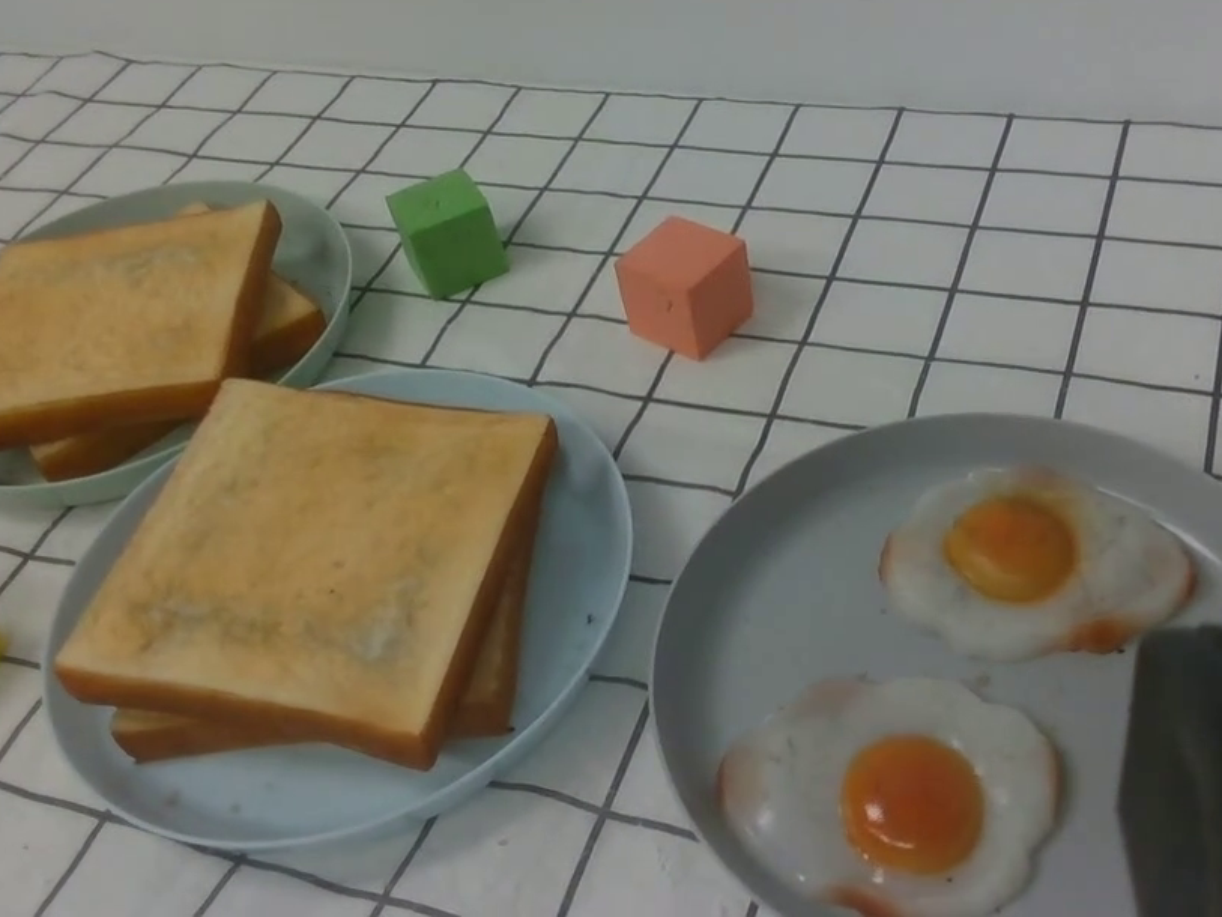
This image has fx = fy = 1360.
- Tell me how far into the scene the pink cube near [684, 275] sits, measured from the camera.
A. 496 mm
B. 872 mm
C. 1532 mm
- A. 496 mm
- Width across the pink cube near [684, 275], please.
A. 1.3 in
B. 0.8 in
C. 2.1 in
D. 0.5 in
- C. 2.1 in
